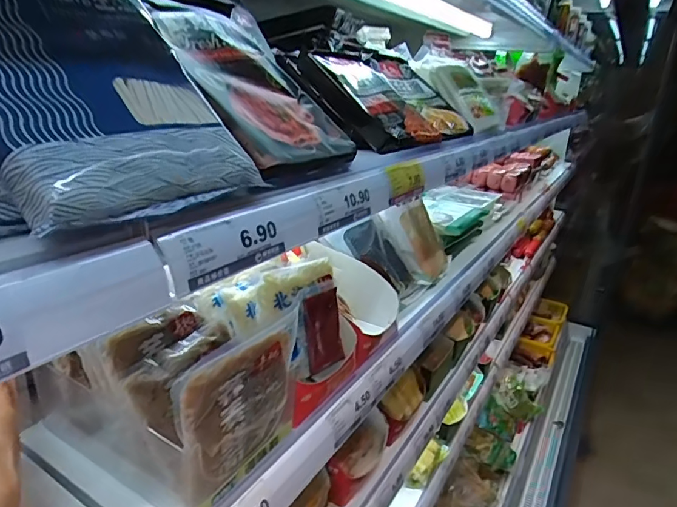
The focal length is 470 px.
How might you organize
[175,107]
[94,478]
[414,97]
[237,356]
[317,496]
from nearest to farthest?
[175,107], [237,356], [94,478], [317,496], [414,97]

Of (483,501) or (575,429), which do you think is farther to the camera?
(575,429)

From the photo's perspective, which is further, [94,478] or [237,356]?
[94,478]

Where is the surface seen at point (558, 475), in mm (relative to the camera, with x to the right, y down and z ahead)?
(850, 857, 1821)

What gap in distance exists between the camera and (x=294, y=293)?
0.49 metres

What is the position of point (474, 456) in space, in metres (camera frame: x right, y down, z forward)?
(0.411, 0.616, 1.427)

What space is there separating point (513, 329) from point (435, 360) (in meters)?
0.78

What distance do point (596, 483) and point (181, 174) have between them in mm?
2213

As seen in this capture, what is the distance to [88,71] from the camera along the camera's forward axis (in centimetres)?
25.5

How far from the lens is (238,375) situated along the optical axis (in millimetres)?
352

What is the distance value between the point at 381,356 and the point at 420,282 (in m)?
0.21

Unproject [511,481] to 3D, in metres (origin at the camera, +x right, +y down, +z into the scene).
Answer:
(0.513, 0.679, 1.400)

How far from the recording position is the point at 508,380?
5.676ft

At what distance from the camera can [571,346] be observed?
2274mm

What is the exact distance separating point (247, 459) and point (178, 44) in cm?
35.1

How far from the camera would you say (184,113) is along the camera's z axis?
0.29 metres

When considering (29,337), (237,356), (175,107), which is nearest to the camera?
(29,337)

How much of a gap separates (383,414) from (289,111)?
0.56 metres

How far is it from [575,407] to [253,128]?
215.3 centimetres

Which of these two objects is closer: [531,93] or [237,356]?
[237,356]

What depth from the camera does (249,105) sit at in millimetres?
381

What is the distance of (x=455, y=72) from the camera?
0.83 meters

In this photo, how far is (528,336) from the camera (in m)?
2.12
